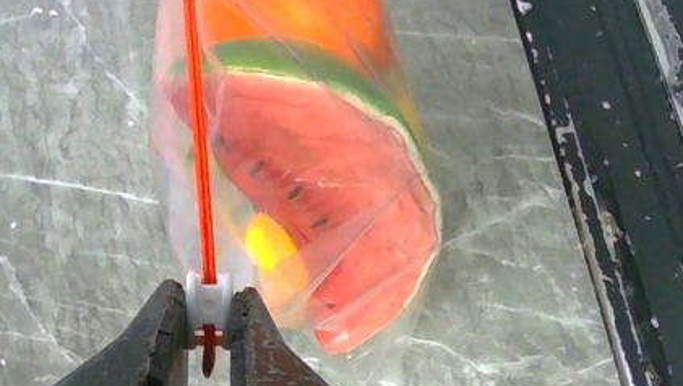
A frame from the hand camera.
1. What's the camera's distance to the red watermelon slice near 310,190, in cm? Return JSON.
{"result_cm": 23.0}
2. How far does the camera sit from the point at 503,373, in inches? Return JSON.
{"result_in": 14.9}
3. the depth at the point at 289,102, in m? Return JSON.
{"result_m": 0.218}
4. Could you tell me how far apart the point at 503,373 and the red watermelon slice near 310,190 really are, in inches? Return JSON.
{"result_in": 7.9}
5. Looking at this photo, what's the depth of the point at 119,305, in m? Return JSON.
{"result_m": 0.428}
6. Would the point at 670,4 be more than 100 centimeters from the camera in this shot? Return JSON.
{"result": false}
